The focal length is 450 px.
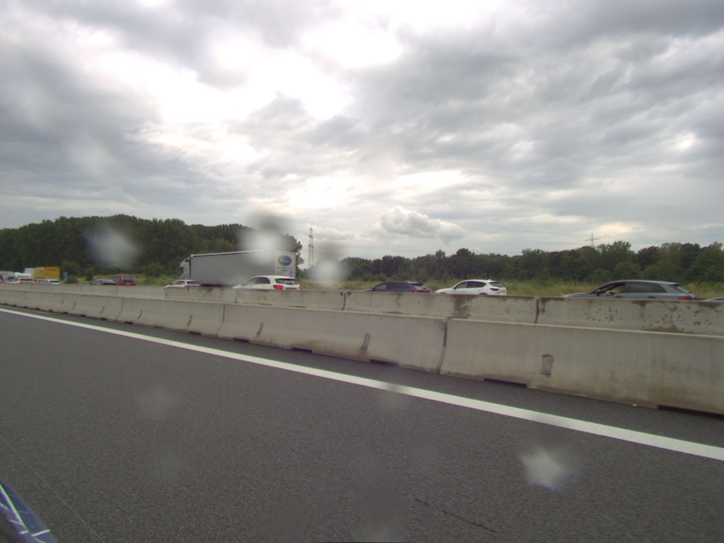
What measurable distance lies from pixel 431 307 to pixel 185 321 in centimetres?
648

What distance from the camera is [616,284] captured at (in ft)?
126

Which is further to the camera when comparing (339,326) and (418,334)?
(339,326)

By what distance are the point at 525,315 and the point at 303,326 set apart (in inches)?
202

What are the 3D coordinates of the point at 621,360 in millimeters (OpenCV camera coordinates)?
(2973, 987, 5172)

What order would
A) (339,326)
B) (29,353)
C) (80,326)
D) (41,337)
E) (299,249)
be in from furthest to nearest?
(299,249), (80,326), (41,337), (29,353), (339,326)

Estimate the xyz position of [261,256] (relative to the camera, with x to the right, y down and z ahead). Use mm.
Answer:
(-8690, -1279, 39211)

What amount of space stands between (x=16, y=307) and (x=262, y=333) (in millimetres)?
20163

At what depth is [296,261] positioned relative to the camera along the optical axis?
38979 mm

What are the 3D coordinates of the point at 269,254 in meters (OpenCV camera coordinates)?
(-7.92, -1.37, 38.64)

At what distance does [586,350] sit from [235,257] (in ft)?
129

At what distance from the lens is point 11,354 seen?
889cm

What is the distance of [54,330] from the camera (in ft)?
43.0

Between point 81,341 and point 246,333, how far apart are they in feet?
13.6

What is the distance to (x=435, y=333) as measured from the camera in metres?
6.81

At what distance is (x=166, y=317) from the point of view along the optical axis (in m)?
12.5

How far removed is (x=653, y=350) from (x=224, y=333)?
8.38 metres

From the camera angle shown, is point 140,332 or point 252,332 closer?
point 252,332

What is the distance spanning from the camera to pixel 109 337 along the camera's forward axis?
11.2 metres

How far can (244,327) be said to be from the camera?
10.0m

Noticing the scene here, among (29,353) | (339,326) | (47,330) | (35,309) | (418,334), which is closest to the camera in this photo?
(418,334)

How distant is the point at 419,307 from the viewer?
12286mm
